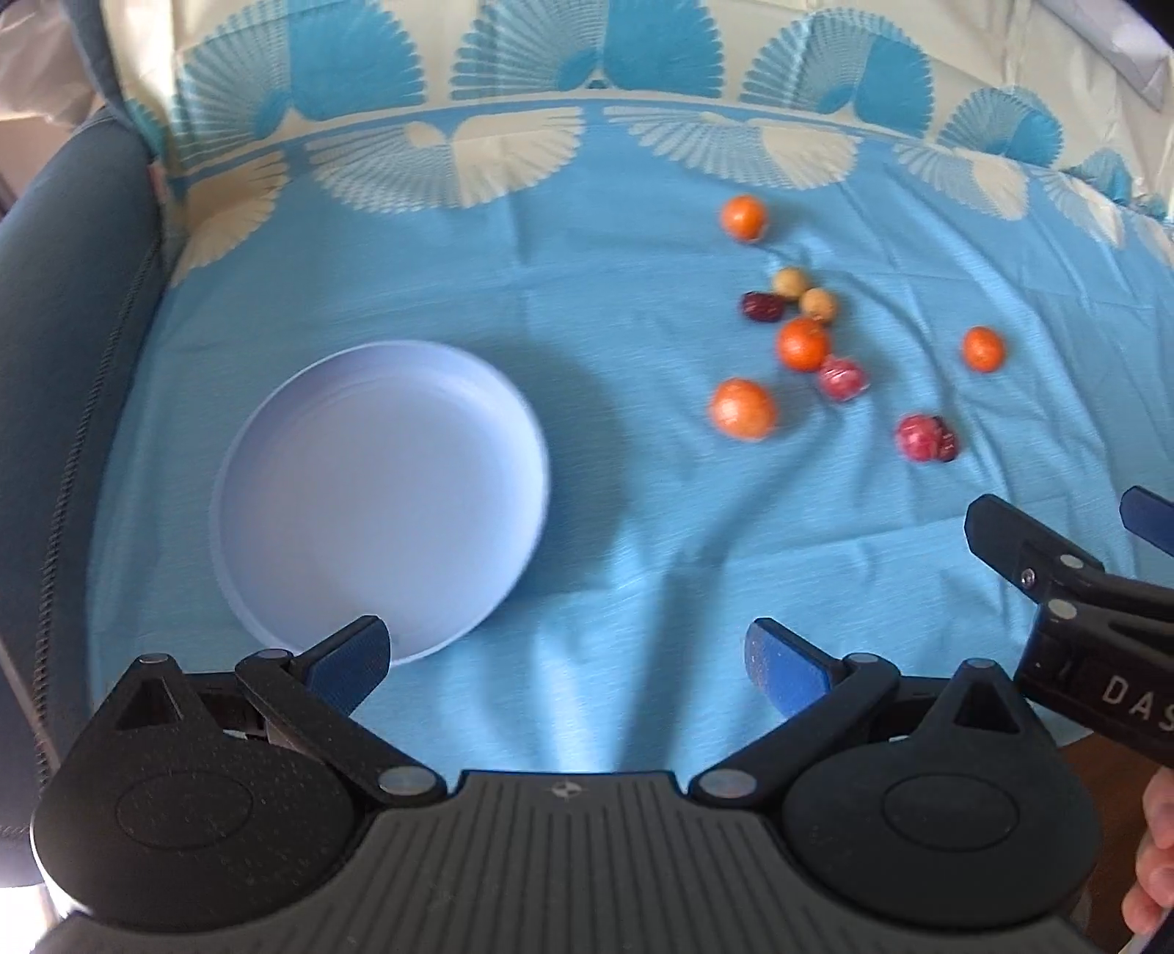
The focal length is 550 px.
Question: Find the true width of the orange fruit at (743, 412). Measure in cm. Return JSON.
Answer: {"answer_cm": 4.0}

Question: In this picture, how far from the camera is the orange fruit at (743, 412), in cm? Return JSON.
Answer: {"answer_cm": 29.6}

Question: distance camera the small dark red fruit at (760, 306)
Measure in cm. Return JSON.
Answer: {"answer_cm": 34.3}

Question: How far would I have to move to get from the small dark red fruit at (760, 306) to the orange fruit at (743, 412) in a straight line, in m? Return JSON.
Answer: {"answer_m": 0.100}

